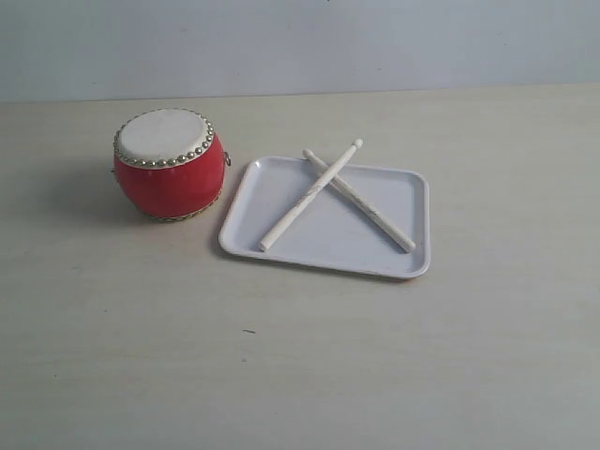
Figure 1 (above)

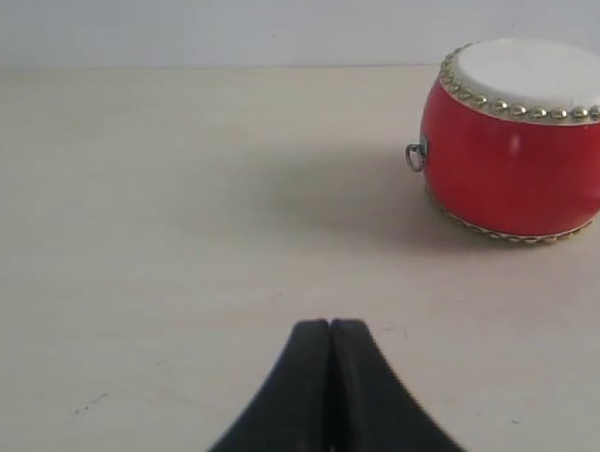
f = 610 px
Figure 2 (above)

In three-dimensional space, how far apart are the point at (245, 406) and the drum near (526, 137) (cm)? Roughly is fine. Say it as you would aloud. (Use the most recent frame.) Twenty-two centimetres.
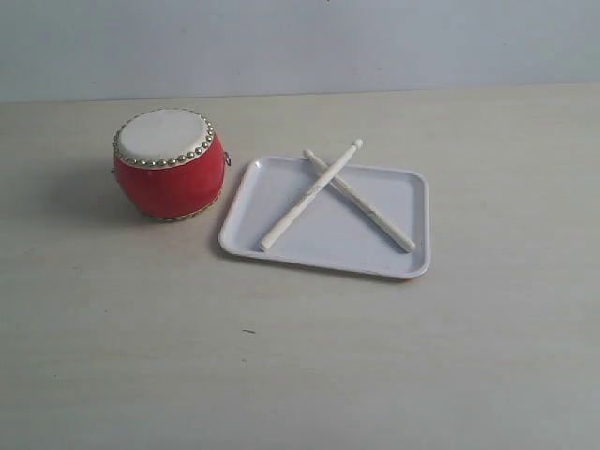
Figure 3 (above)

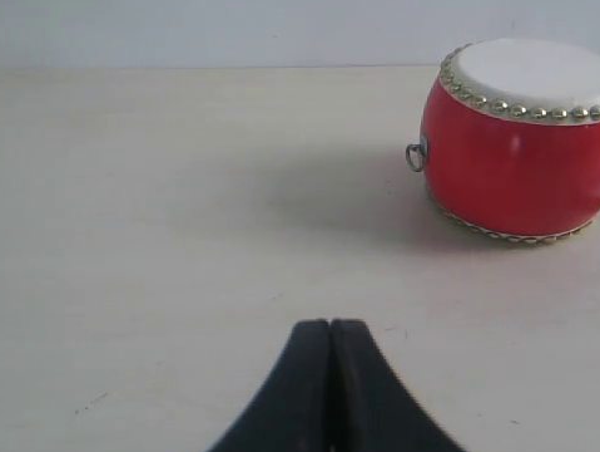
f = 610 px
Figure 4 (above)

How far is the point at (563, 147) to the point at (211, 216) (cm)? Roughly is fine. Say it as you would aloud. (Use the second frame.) Twenty-four centimetres.
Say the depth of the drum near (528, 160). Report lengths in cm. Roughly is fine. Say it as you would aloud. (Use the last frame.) Thirty-seven centimetres.
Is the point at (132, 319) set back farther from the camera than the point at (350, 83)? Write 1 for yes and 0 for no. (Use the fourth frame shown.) 0
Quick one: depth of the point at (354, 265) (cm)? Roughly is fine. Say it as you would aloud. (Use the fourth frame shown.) Forty centimetres.
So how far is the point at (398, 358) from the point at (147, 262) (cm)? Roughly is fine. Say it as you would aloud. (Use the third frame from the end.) Seventeen centimetres.
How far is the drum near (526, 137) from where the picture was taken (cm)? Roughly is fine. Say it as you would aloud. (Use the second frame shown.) Thirty-six centimetres.
